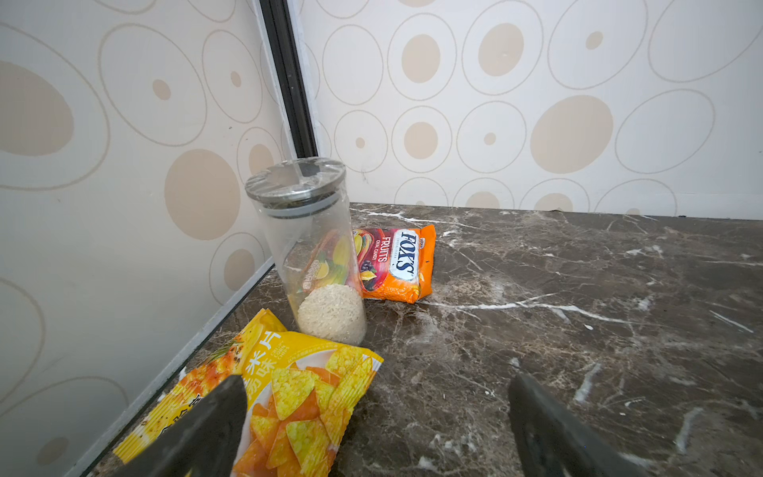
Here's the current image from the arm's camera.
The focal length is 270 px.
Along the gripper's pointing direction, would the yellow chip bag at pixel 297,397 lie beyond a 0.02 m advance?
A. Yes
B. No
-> A
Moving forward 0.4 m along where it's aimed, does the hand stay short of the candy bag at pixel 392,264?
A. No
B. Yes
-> A
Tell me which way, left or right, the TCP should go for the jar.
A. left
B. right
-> A
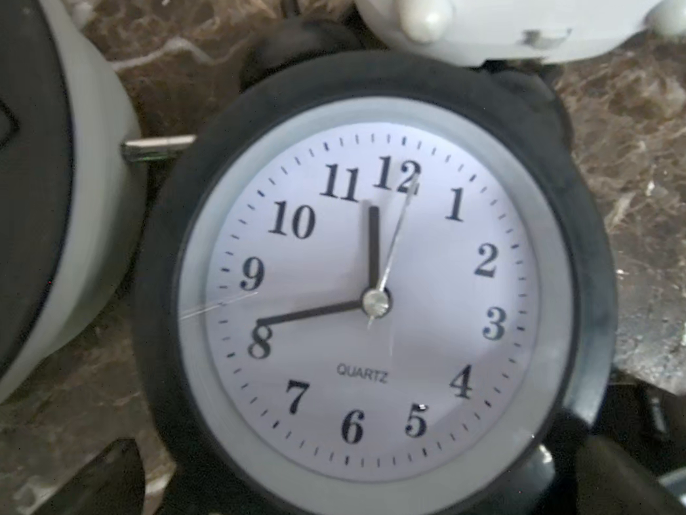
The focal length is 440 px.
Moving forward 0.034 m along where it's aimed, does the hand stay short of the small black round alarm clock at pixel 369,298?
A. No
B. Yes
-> A
